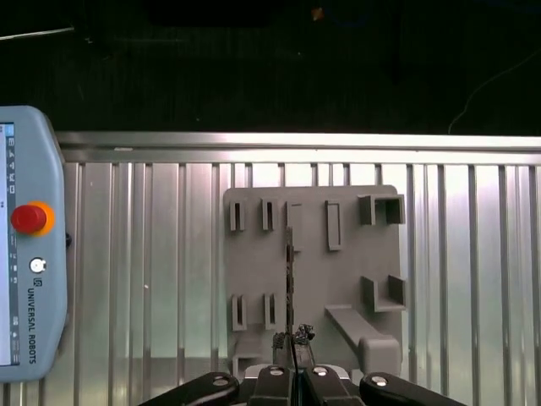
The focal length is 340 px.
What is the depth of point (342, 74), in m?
1.267
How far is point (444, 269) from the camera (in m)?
0.410
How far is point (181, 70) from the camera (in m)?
1.250
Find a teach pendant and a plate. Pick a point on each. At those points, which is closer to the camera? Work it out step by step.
Teach pendant: at (25, 245), depth ≈ 35.3 cm
Plate: at (338, 280), depth ≈ 39.6 cm
Depths: 35.3 < 39.6
Closer: teach pendant
